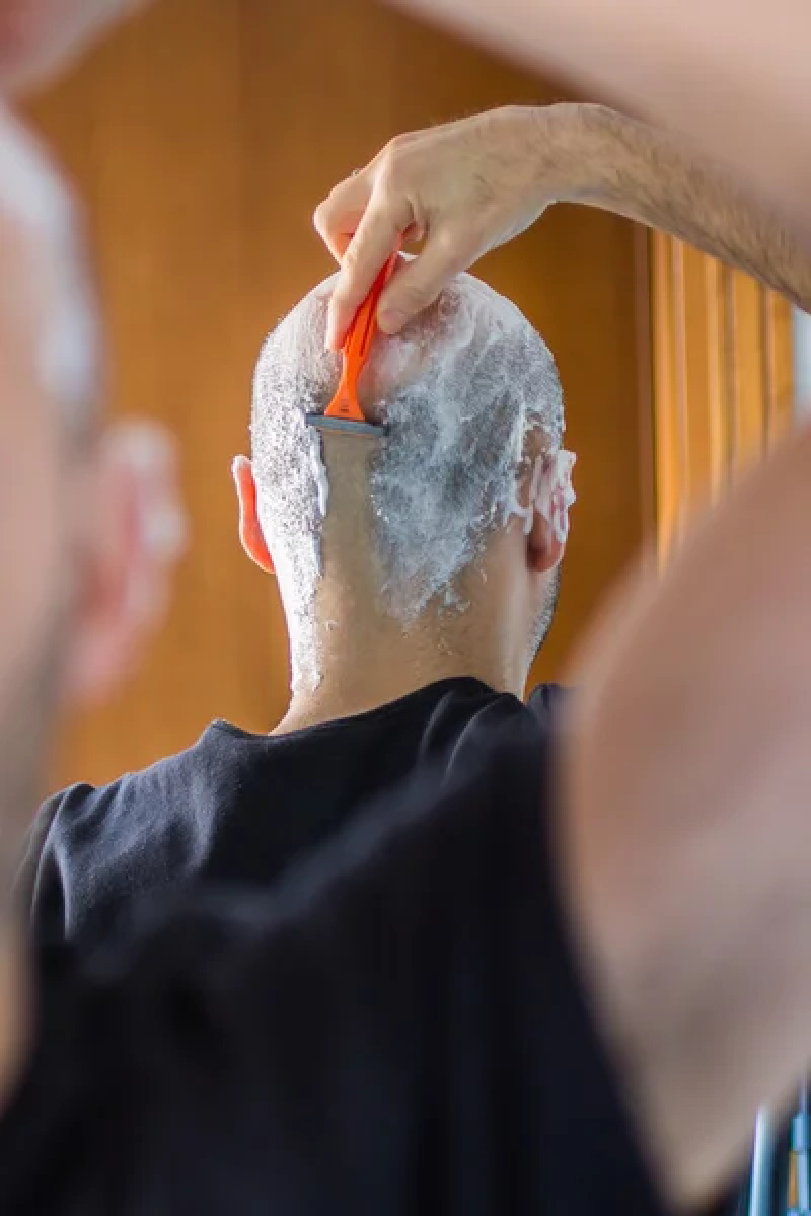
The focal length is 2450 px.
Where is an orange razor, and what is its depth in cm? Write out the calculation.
Pixel: (353, 367)
Edge pixels: (339, 430), (398, 248)
Size in the image = sqrt((398 - 339)^2 + (430 - 248)^2) = 191 px
Physical size ≈ 9.5 cm
Depth = focal length * physical size / size in the image = 2450 * 9.5 / 191 = 121.9 cm
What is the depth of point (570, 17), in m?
0.692
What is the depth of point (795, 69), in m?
0.692
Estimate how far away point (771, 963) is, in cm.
70.3
